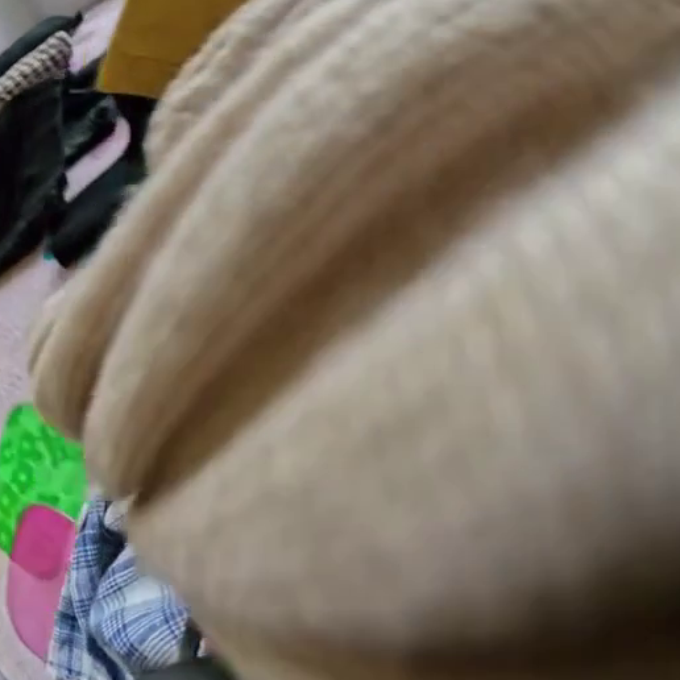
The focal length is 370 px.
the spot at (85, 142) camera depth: 0.40 metres
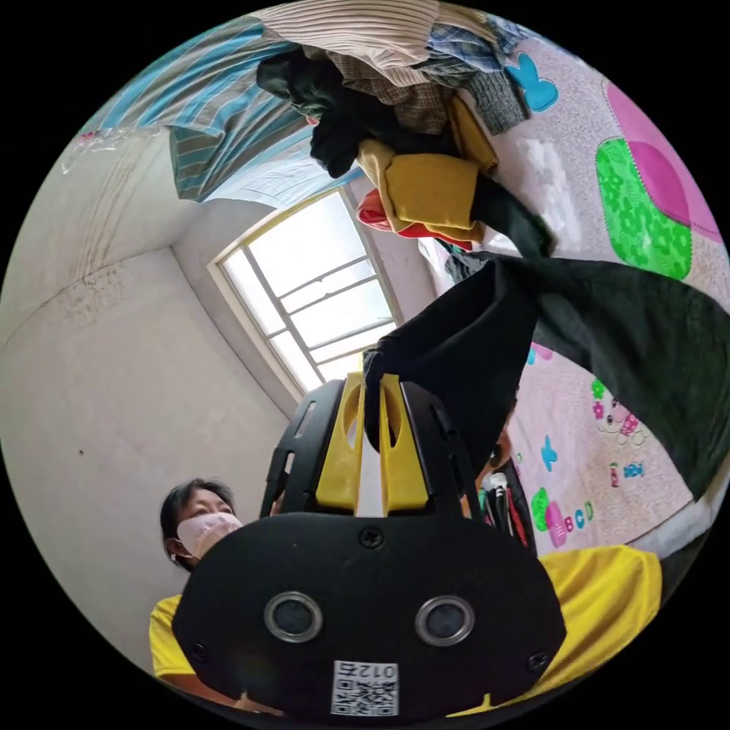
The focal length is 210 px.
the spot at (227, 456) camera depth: 2.08 metres
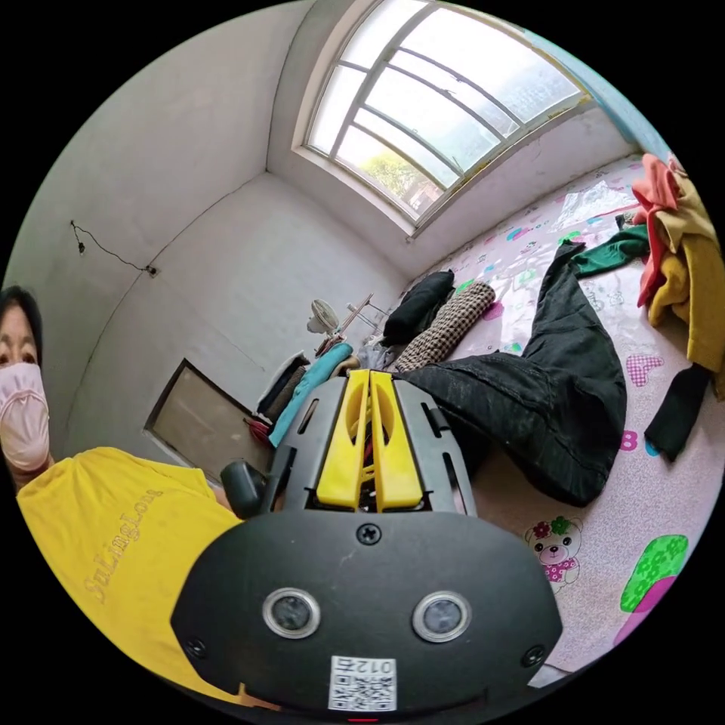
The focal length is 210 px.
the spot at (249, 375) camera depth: 2.20 metres
